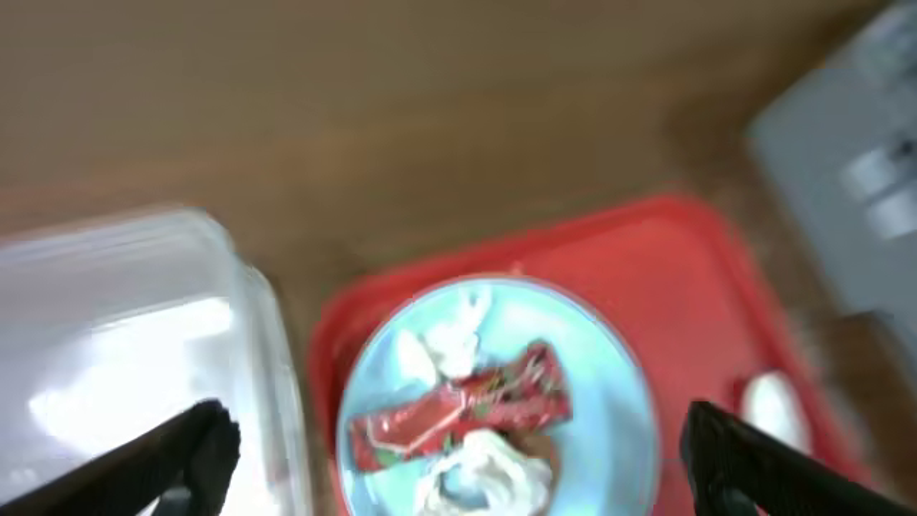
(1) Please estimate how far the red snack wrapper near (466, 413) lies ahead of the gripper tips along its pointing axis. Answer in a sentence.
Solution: The along-axis distance from the fingertips to the red snack wrapper near (466, 413) works out to 13.6 centimeters.
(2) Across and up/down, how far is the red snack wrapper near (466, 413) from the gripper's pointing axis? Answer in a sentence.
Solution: To line the gripper up with the red snack wrapper near (466, 413) in its own frame, it should move 0.5 centimeters right and 13.1 centimeters down.
